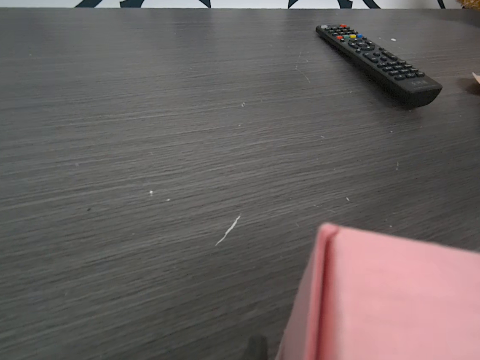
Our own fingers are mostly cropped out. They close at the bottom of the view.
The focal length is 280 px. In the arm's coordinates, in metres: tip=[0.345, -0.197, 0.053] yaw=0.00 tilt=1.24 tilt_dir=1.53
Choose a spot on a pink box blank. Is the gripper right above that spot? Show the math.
Pink box blank: at (438, 354)
Going straight down, the gripper lands at: (278, 354)
Gap right in the image ≈ 0.027 m
Gap up in the image ≈ -0.011 m
Image right, in the arm's axes = (cos(yaw), sin(yaw)) = (cos(0.00), sin(0.00)) = (1.000, 0.000)
Image up, in the arm's axes = (-sin(yaw), cos(yaw)) = (0.000, 1.000)
Move = gap right * image right + gap up * image up = 0.027 * (1.000, 0.000) + (-0.011) * (0.000, 1.000) = (0.027, -0.011) m
Target = tip + move = (0.345, -0.197) + (0.027, -0.011) = (0.372, -0.208) m
Length of the move = sqrt(0.027^2 + (-0.011)^2) = 0.029 m
Lined up (within 0.02 m)? 0.029 >= 0.02, so no
